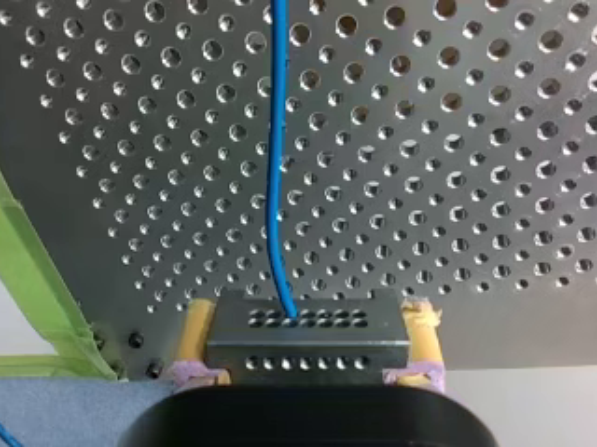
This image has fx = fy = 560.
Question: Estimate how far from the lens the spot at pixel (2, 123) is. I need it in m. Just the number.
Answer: 0.290

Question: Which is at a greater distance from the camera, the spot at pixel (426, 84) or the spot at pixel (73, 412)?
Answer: spot at pixel (73, 412)

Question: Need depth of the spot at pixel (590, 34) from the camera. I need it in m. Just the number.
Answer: 0.227

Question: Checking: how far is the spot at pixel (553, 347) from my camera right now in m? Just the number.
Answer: 0.324

